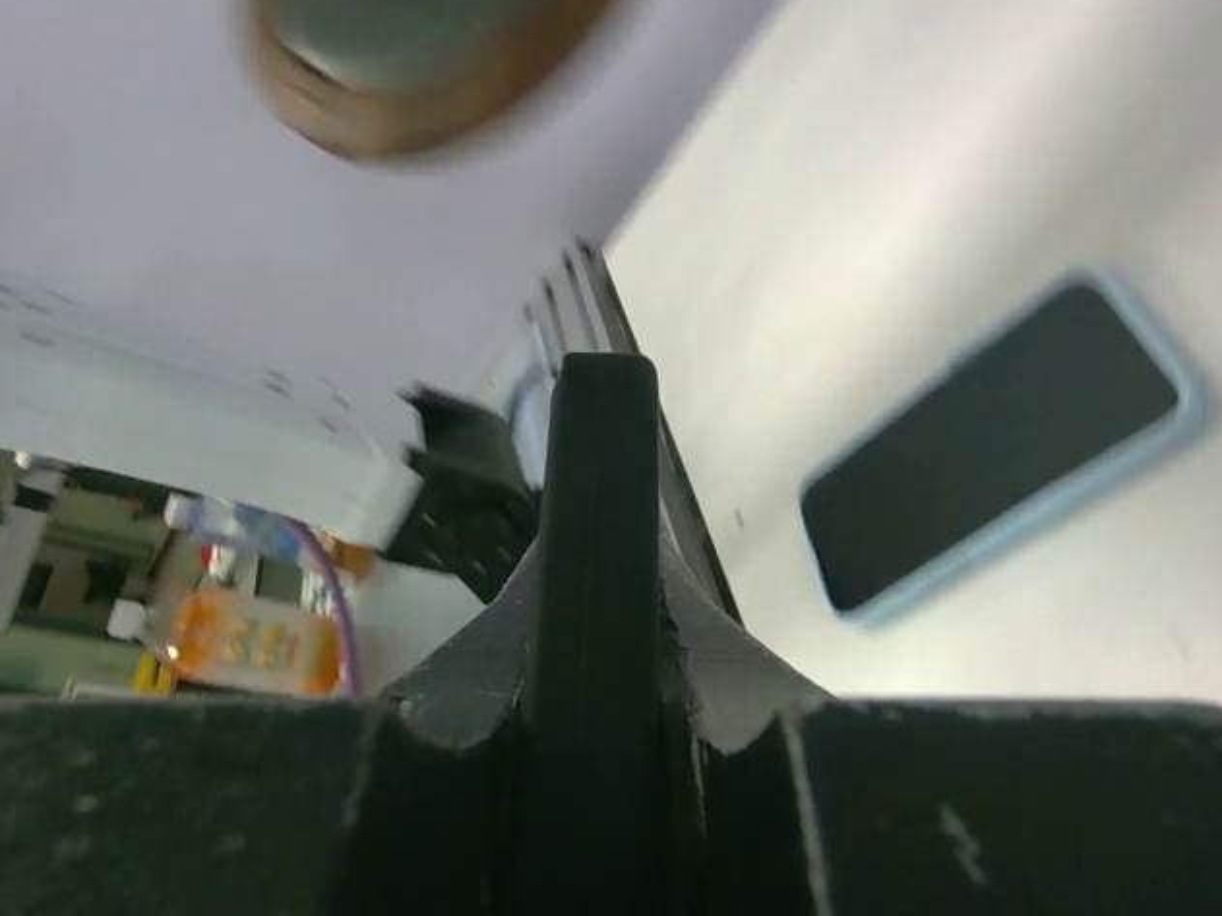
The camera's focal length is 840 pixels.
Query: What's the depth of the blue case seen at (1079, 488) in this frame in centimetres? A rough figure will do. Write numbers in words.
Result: twenty-seven centimetres
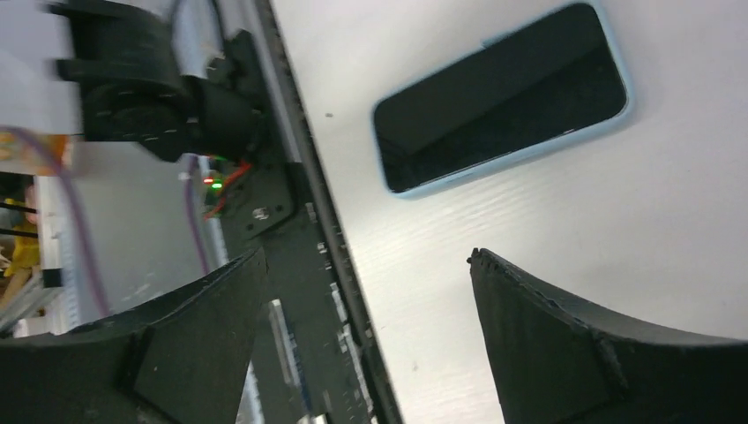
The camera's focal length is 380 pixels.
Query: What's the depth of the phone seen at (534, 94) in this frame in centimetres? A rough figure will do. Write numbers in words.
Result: twenty-one centimetres
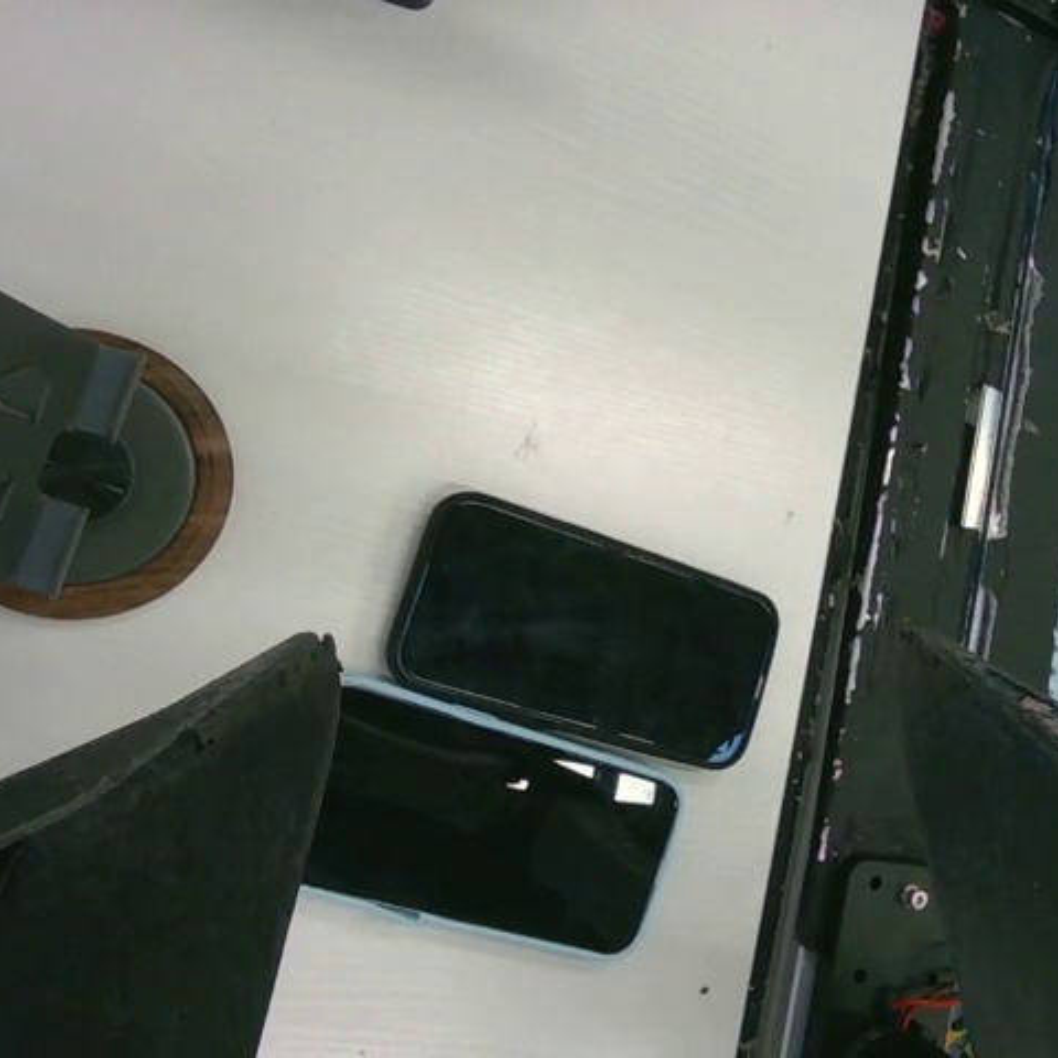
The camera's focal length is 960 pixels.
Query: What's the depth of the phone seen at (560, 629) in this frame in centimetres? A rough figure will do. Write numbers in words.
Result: thirty-six centimetres
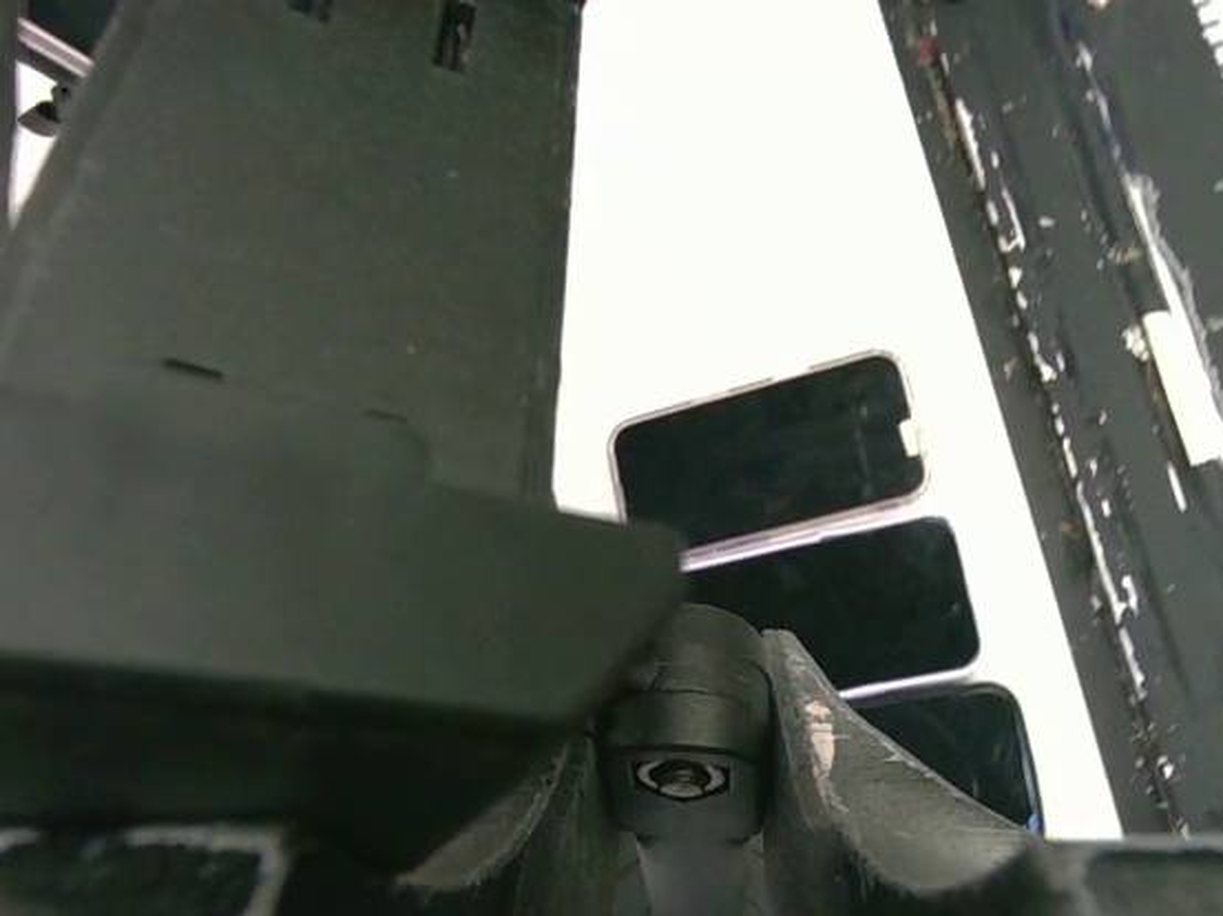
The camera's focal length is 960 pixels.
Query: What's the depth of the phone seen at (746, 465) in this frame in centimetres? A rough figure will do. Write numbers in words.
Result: forty-six centimetres
